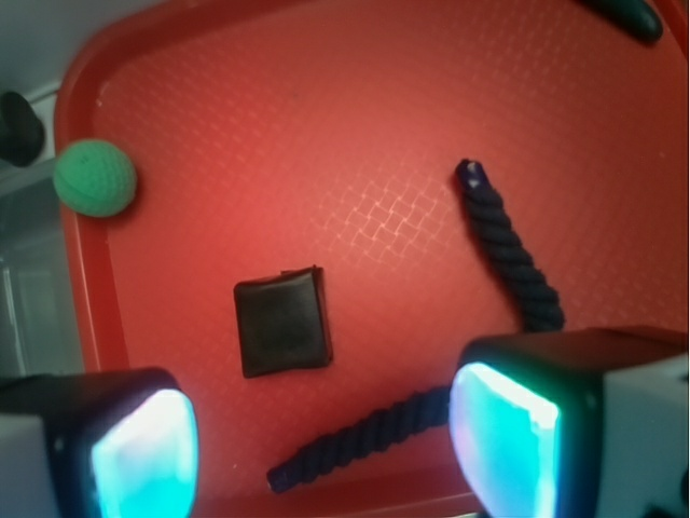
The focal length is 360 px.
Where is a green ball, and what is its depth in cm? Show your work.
Location: (94, 178)
Edges: (54, 178), (136, 178)
Apparent span = 136 − 54 = 82 px
Actual span ≈ 3.9 cm
Distance = focal length × actual span / apparent span = 360 × 3.9 / 82 = 17.1 cm
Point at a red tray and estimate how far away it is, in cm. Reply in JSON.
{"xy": [295, 134], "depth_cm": 19.1}
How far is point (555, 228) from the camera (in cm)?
17.2
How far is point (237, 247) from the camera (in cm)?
19.0
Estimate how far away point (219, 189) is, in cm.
19.3
